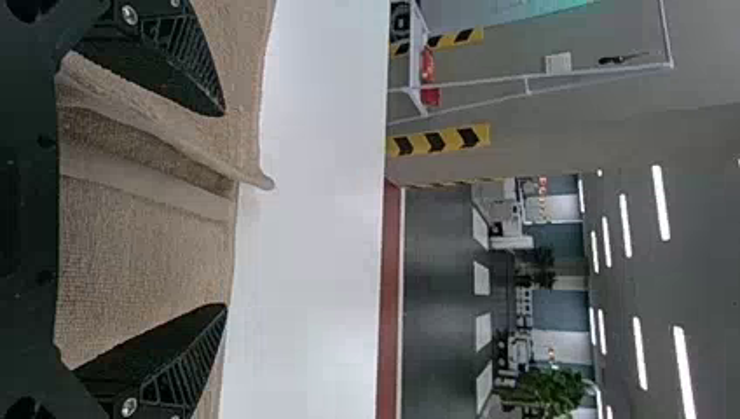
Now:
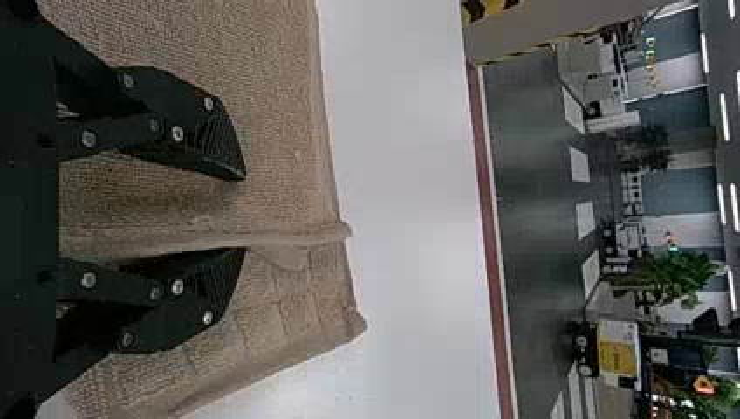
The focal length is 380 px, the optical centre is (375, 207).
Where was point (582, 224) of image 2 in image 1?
[479, 336]
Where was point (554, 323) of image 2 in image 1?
out of view
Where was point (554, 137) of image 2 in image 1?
[461, 249]
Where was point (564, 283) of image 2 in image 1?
[458, 393]
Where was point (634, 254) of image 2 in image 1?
[522, 368]
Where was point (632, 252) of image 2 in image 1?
[521, 366]
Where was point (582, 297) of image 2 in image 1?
[474, 410]
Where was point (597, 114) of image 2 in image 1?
[500, 233]
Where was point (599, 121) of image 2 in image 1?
[501, 239]
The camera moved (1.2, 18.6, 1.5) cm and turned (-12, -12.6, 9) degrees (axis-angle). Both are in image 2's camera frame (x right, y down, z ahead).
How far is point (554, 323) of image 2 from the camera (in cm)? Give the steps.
In image 1: out of view, so can't triangulate
Depth ≈ 420.1 cm
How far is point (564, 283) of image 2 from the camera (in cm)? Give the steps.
In image 1: (458, 393)
Lens distortion: small
With the camera's turn undone = (458, 393) rotated by (12, 12.6, -9) degrees = (564, 292)
Parallax in y = 292 - 283 = 9 px, too small to triangulate
Depth ≈ 475.5 cm
